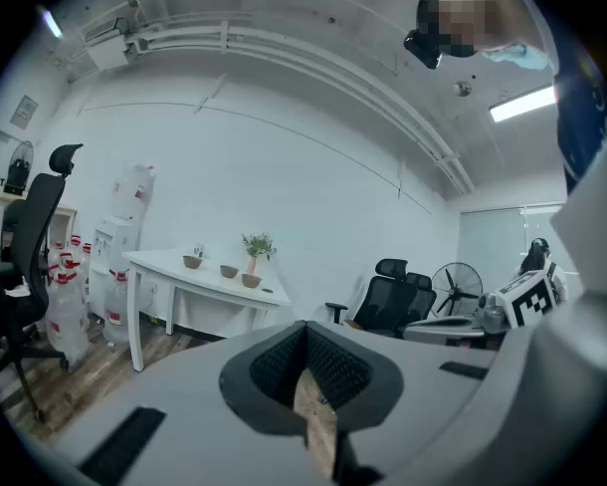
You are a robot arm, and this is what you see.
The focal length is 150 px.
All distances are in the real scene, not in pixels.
How far is point [268, 191] located from point [192, 269]? Roughly is fine. Reply in plain English. -> I'd say 34 inches.
Estimate the true distance between point [372, 207] and point [323, 361]. Roughly is fine. Reply in plain English. -> I get 69 inches.
How far apart are point [183, 298] and point [418, 314] in real space, point to point? Roughly is fine. Reply in plain English. -> It comes to 91 inches.
Give me the depth of point [192, 269]. Roughly is fine. Reply in plain English. -> Around 27 inches.
Compare point [268, 191] with point [372, 207]: which one is closer to the camera? Reply in plain English. -> The nearer one is point [268, 191].
From the camera's point of view, which is nearer: point [183, 298] or point [418, 314]? Reply in plain English. -> Closer: point [183, 298]
